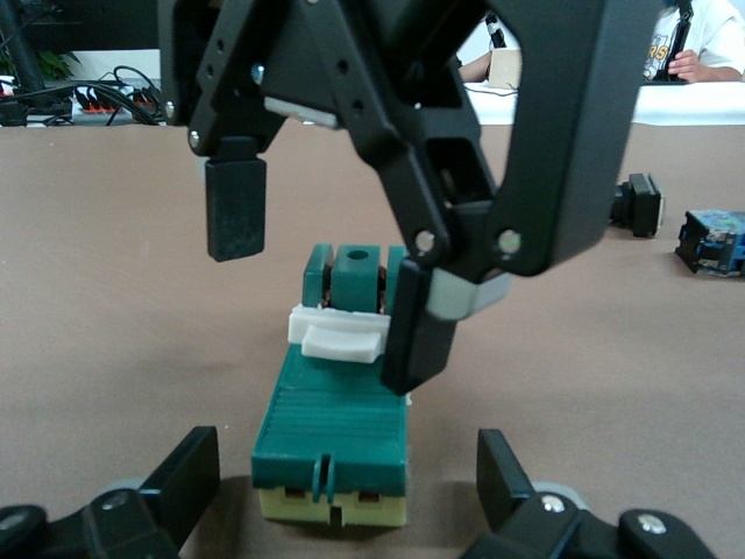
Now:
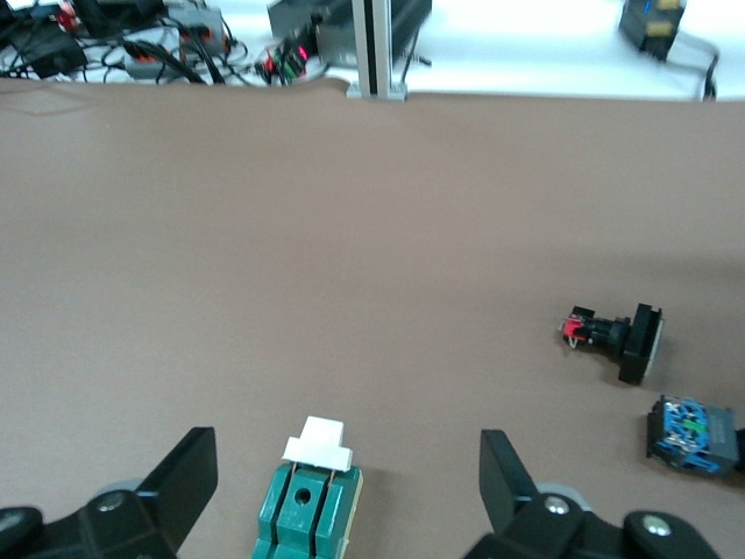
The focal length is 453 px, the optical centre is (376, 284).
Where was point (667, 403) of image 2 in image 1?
[695, 213]
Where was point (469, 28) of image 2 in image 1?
hidden
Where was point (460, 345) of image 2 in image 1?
hidden
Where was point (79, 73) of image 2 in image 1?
[20, 125]
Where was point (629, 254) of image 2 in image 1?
hidden
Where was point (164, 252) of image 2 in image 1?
[125, 200]
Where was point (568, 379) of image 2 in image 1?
hidden
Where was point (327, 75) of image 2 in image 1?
hidden
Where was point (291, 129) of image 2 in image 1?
hidden
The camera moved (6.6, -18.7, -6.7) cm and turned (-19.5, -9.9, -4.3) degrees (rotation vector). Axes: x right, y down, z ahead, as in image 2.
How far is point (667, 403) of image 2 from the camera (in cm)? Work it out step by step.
Same point in image 1: (695, 213)
Lens distortion: small
Without the rotation = (695, 213) rotated by (19.5, 9.9, 4.3) degrees = (897, 47)
Disparity in y = 47 − 403 = -356 px
Pixels from centre = 47 − 284 = -237 px
Depth = (focal length × move down − pixels from centre × move ahead) ÷ disparity = (453 × (-18.7) − (-237) × (-6.7)) ÷ (-356) = (-8471.1 − 1587.9) ÷ (-356) = -10059 ÷ (-356) = 28.3 cm
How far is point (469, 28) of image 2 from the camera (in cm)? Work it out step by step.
Same point in image 1: hidden, so can't triangulate
Depth by eye ≈ 79.0 cm
